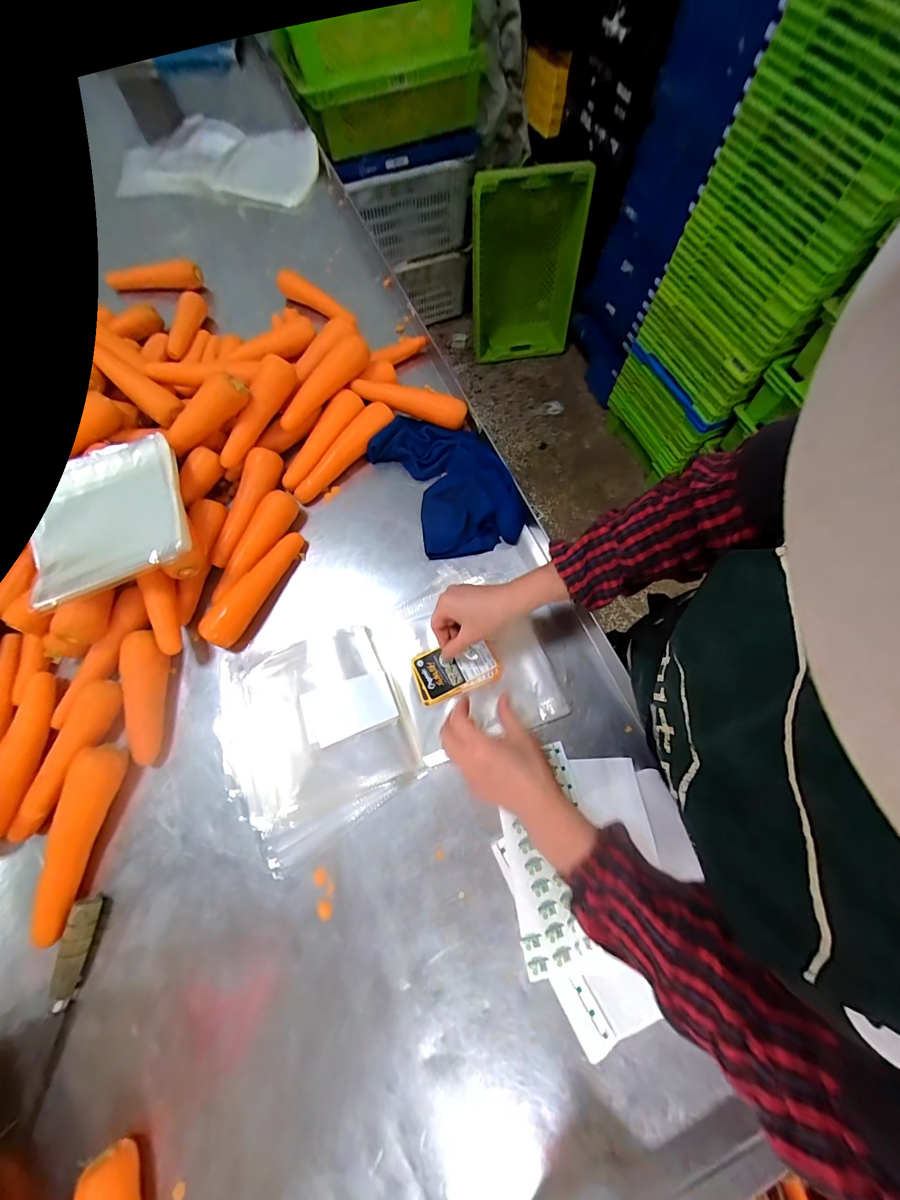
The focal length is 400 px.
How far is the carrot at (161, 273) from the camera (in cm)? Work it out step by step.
Opposite edges: (105, 277), (202, 274)
Actual size ≈ 19.3 cm
Size in pixels = √((202 − 105)² + (277 − 274)²) = 97 px
Distance = focal length × actual size / size in pixels = 400 × 19.3 / 97 = 79.6 cm
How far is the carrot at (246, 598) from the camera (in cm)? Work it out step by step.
Opposite edges: (300, 534), (209, 644)
Actual size ≈ 20.2 cm
Size in pixels = √((300 − 209)² + (644 − 534)²) = 143 px
Distance = focal length × actual size / size in pixels = 400 × 20.2 / 143 = 56.5 cm
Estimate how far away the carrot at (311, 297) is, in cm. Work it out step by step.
Opposite edges: (278, 272), (355, 324)
Actual size ≈ 18.0 cm
Size in pixels = √((355 − 278)² + (324 − 272)²) = 93 px
Distance = focal length × actual size / size in pixels = 400 × 18.0 / 93 = 77.4 cm
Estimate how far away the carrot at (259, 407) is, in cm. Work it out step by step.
Opposite edges: (285, 360), (231, 472)
Actual size ≈ 18.7 cm
Size in pixels = √((285 − 231)² + (472 − 360)²) = 124 px
Distance = focal length × actual size / size in pixels = 400 × 18.7 / 124 = 60.3 cm
